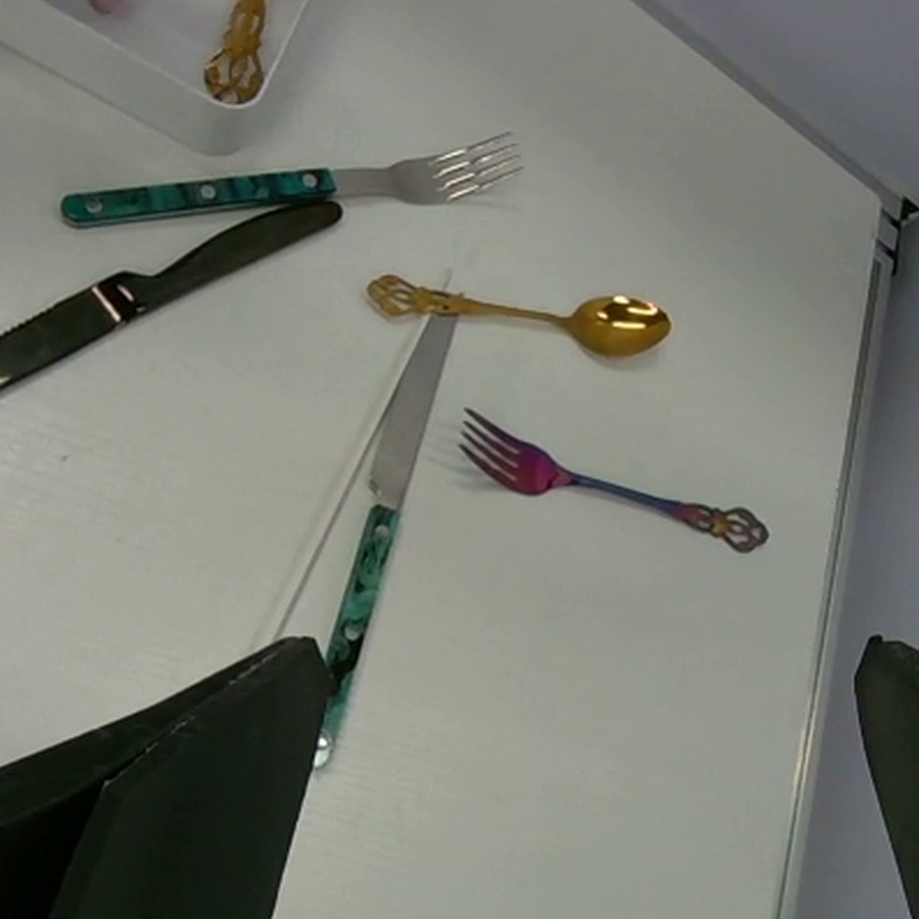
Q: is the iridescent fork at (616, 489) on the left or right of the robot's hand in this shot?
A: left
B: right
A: B: right
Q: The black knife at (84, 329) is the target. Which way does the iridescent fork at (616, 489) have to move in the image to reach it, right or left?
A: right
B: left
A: B: left
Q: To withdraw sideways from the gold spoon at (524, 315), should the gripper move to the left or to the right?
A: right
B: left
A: A: right
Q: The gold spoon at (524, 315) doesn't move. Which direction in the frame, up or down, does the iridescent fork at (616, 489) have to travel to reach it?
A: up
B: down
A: A: up
